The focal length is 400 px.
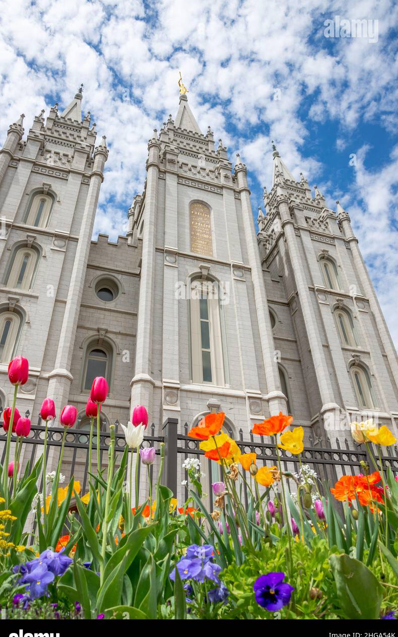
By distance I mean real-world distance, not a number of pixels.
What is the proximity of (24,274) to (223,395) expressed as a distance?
9.03 metres

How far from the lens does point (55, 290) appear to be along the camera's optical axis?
1526 cm

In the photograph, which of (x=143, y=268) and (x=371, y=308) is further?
(x=371, y=308)

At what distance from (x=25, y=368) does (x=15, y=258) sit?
14785 mm

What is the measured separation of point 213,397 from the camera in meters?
14.2

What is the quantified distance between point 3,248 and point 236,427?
1104 cm

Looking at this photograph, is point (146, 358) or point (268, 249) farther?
point (268, 249)

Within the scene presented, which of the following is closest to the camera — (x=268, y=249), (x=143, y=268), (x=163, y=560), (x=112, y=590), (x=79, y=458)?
(x=112, y=590)

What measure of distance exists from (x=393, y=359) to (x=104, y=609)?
19.9m

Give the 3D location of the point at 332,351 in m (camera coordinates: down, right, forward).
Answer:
(1.51, 6.16, 18.44)

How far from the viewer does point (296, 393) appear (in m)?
18.5

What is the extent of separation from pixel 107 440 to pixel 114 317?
721 centimetres

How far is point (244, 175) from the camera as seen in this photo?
866 inches

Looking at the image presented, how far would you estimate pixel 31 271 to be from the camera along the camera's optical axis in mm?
15863

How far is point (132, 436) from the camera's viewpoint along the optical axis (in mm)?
2566

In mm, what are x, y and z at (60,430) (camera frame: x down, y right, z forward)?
(1511, -1866, 5428)

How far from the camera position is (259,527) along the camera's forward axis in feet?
7.77

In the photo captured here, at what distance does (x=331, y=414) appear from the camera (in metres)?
15.9

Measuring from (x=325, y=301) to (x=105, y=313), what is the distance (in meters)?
10.9

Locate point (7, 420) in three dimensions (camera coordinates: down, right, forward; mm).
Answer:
(787, -1471, 3096)

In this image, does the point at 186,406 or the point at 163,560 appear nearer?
the point at 163,560

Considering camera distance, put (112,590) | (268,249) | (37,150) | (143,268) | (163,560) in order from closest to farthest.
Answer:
(112,590) < (163,560) < (143,268) < (37,150) < (268,249)

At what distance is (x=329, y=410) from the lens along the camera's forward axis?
16043mm
